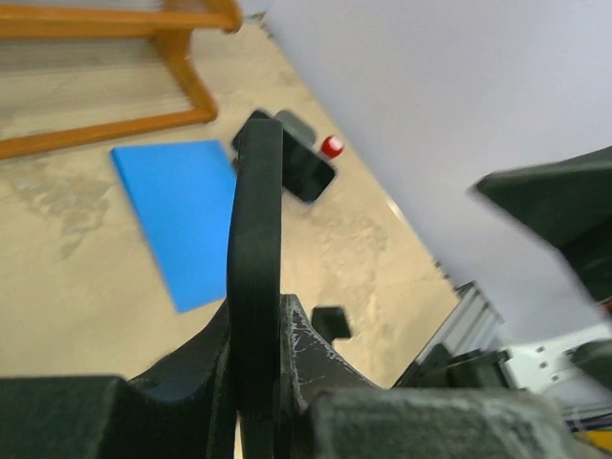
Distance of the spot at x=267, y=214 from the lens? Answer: The camera is 104 millimetres from the spot at x=267, y=214.
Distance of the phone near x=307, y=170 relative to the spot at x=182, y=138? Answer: About 192 millimetres, straight-line.
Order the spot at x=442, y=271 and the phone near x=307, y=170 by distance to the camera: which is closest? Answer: The phone near x=307, y=170 sits closer.
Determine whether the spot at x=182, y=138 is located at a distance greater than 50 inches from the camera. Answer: no
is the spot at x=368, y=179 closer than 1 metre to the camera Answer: yes
